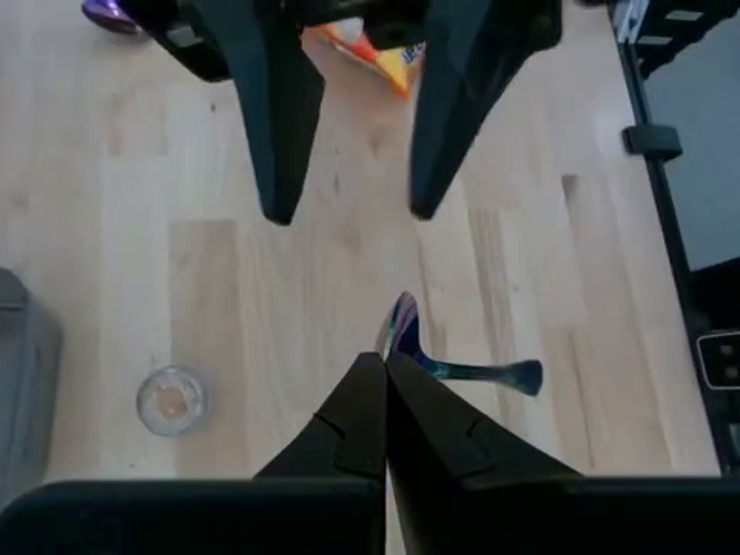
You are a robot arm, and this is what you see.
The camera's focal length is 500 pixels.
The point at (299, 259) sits 14.5 inches from the camera.
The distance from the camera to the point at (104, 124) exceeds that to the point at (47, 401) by 2.6 inches.
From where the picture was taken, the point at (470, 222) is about 16.3 inches away.
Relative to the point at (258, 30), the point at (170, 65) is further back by 8.9 inches.
